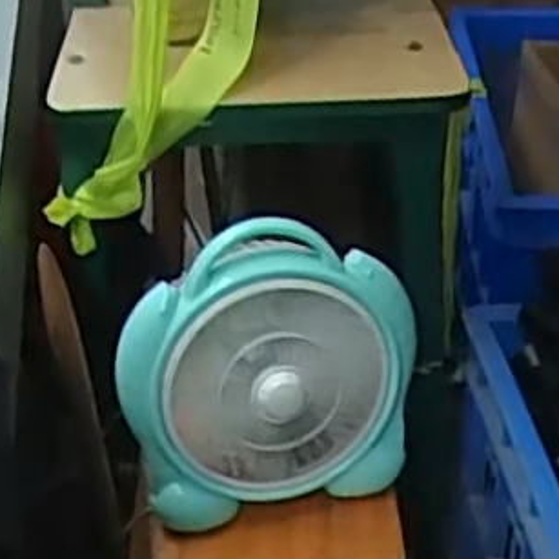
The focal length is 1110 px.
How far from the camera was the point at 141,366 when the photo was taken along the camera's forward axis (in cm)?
84.5

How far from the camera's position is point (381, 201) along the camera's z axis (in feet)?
3.65

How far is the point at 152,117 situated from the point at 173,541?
340 mm

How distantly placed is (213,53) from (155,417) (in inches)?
11.47

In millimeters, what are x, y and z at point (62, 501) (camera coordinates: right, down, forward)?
(-172, 177, 876)

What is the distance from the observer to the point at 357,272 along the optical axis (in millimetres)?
853

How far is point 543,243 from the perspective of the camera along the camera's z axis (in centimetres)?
122.8

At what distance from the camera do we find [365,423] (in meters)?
0.91

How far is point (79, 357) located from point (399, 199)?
43.5 centimetres

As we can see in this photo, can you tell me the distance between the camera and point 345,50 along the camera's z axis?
0.93 metres

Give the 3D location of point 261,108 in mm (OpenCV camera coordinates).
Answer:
(-14, -132, 856)

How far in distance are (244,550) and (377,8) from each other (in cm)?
48.8

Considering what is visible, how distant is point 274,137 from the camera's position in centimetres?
89.9

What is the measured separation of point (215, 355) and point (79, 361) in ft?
0.43

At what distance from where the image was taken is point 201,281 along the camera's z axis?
2.744 ft

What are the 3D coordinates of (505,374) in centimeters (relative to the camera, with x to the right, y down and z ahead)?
(19.3, 8.1, 95.4)

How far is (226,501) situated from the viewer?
35.20 inches

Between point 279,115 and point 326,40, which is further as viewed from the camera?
point 326,40

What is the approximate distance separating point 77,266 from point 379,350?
262mm

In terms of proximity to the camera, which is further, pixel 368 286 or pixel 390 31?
pixel 390 31
